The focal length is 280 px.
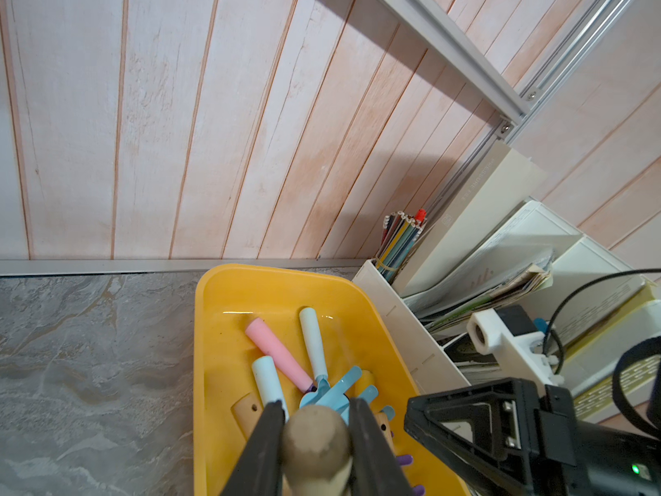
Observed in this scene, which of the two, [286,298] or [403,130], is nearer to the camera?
[286,298]

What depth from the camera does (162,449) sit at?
231mm

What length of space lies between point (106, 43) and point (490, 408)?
40.7 cm

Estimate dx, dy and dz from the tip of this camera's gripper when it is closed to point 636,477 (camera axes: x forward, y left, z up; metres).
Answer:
(0.071, -0.179, -0.070)

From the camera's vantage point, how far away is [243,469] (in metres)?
0.063

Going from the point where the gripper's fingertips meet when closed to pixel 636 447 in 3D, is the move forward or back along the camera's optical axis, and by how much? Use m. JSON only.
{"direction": "forward", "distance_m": 0.084}

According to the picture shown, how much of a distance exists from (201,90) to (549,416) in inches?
15.38

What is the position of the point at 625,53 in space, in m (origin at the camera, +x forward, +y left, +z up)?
(0.479, -0.471, 0.292)

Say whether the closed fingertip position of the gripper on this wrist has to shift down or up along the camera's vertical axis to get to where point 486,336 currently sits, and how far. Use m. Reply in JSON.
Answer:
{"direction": "down", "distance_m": 0.022}

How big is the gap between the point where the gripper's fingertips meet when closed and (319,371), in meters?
0.246

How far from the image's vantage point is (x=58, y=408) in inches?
8.44

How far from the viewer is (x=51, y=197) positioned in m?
0.276

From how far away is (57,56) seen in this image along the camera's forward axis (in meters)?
0.221

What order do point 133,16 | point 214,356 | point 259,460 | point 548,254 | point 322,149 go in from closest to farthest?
point 259,460 < point 133,16 < point 214,356 < point 322,149 < point 548,254

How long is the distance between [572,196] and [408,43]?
0.396 meters

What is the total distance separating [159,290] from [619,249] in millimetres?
705

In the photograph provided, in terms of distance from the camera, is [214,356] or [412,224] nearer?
[214,356]

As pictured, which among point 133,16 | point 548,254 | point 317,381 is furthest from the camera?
point 548,254

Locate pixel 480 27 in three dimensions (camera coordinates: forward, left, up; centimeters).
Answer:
(41.7, -21.4, 29.6)

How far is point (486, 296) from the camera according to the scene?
0.388 metres

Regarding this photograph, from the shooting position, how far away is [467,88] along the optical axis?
1.598 feet

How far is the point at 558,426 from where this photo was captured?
177 mm

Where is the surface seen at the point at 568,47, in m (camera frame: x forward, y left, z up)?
(0.502, -0.403, 0.319)

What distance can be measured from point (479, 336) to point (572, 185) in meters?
0.430

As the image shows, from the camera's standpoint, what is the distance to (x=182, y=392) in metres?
0.269

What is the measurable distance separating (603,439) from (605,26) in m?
0.616
